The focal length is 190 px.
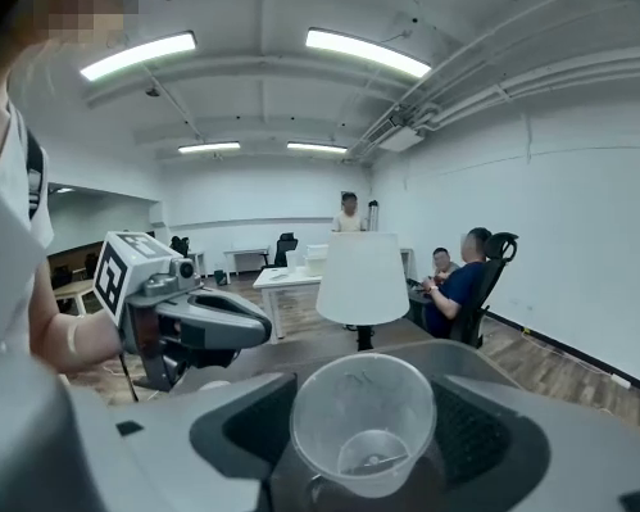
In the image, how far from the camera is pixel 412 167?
3.55 m

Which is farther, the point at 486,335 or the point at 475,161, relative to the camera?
the point at 475,161

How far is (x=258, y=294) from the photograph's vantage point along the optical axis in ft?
12.02

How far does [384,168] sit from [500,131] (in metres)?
3.19

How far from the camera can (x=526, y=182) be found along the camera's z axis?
1384 millimetres

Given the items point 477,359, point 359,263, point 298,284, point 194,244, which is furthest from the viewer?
point 194,244

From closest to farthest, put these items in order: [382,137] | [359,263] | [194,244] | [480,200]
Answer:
[359,263]
[480,200]
[382,137]
[194,244]

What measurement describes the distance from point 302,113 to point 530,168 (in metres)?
3.85

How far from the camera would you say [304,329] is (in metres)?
2.21

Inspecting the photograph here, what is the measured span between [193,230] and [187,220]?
0.29 m

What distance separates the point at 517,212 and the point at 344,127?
3728 millimetres

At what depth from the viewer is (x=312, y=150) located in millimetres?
4683

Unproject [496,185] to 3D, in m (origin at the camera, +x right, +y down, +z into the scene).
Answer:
(2.168, -1.001, 1.783)

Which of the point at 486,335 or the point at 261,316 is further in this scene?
the point at 486,335

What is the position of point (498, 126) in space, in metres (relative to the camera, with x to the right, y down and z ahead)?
(2.167, -1.828, 1.642)

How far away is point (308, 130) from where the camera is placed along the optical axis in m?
3.83

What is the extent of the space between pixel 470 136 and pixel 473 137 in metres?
0.09

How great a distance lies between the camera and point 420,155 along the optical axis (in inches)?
129.95

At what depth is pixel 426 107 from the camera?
7.364 feet

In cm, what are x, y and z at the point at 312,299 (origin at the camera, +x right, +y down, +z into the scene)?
(-13.9, 71.6, 317.5)

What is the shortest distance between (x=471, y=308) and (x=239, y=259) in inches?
206.81

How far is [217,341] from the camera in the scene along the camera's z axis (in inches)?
5.83

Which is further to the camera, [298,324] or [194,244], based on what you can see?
[194,244]
